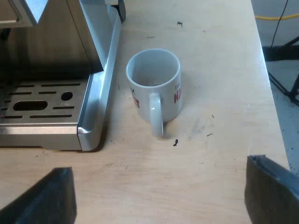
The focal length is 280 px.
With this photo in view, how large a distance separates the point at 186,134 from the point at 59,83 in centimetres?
22.4

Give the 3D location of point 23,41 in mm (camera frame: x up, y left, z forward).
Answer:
(116, 200, 442)

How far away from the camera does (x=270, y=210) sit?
90 millimetres

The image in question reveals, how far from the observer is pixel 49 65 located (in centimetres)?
48.2

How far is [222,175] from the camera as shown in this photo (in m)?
0.415

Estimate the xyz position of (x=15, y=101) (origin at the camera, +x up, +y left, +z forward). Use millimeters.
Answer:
(25, 222, 462)

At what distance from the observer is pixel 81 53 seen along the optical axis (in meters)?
0.458

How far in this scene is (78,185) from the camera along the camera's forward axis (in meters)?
0.430

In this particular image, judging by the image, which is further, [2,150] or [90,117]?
[2,150]

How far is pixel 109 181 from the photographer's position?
42.8cm

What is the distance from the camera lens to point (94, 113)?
439 mm

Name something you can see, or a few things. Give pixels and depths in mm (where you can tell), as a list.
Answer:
- flat wooden table (210,70): 533 mm
- boxy brushed-steel espresso machine (46,105): 458 mm
- round white ceramic mug (154,84)

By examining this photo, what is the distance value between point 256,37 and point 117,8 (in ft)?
0.960

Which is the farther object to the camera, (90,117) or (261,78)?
(261,78)

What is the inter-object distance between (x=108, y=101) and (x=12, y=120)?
0.516 feet

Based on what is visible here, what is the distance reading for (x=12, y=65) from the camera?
19.02 inches

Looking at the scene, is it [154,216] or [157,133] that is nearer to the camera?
[154,216]

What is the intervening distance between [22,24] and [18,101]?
20.7 centimetres
